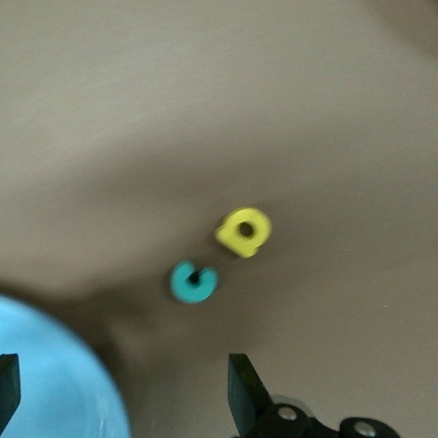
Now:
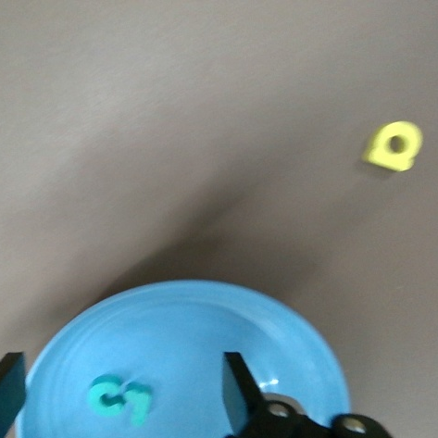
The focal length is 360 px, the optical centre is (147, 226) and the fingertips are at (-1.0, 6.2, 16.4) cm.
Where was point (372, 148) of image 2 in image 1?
[223, 226]
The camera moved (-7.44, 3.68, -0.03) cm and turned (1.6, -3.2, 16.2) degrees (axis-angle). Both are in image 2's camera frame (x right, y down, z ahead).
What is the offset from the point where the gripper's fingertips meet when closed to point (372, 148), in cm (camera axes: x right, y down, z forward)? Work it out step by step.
Same point in image 1: (223, 226)
Lens distortion: small
Corrected for the turn = (223, 226) rotated by (-1.6, 3.2, -16.2) degrees = (242, 212)
Disparity in x = 242 - 372 = -130 px
Pixels from centre = 242 - 147 = 95 px
Depth = (focal length · move right - pixels from centre · move ahead) / disparity = (360 · (-7.44) - 95 · (-0.03)) / (-130) = (-2678.4 - (-2.85)) / (-130) = -2675.55 / (-130) = 20.6 cm
Right of the camera = (x - centre x) · depth / focal length = (372 - 147) · 20.6 / 360 = 12.9 cm
Down from the camera = (y - centre y) · depth / focal length = (148 - 226) · 20.6 / 360 = -4.5 cm
Offset = (right, down, depth) - fingertips = (12.9, -4.5, 20.6) - (-1.0, 6.2, 16.4) = (13.9, -10.7, 4.2) cm
If I closed now, would that point be between the fingertips? no
